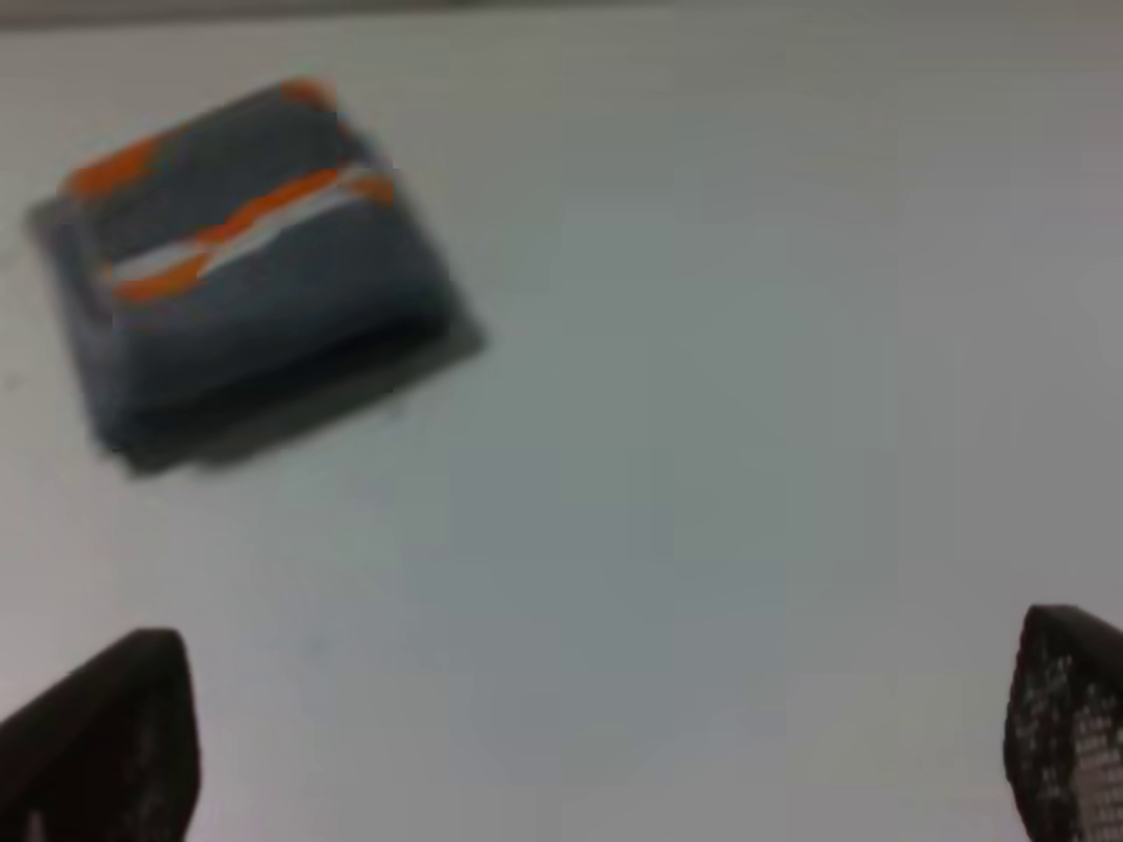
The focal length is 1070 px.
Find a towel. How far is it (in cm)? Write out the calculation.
Location: (246, 271)
Edge pixels: (65, 319), (395, 190)
Size in the image = √((395 - 65)² + (319 - 190)²) = 354 px
Physical size ≈ 16.7 cm
Distance from the camera = focal length × physical size / size in the image = 1070 × 16.7 / 354 = 50.5 cm
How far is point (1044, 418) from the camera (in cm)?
47.7
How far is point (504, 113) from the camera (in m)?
0.602
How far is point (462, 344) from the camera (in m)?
0.512
